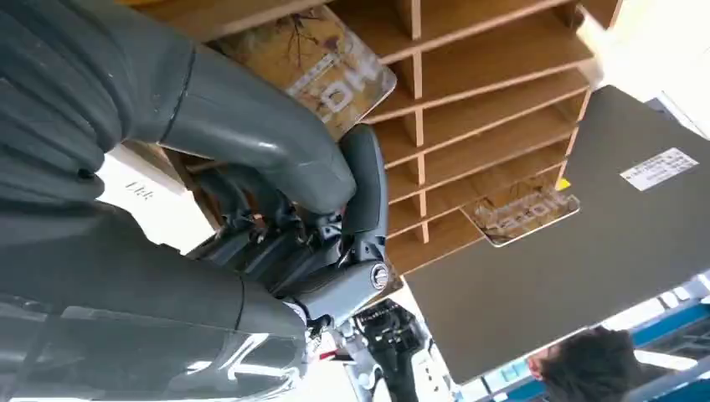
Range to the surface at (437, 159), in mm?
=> 213 millimetres
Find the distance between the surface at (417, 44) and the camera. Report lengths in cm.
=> 14.8 centimetres
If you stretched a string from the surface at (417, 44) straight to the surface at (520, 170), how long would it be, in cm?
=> 12.9 centimetres
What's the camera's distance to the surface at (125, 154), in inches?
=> 8.1 inches
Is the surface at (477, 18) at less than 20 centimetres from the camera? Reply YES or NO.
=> YES
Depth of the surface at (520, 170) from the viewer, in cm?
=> 23.6 centimetres
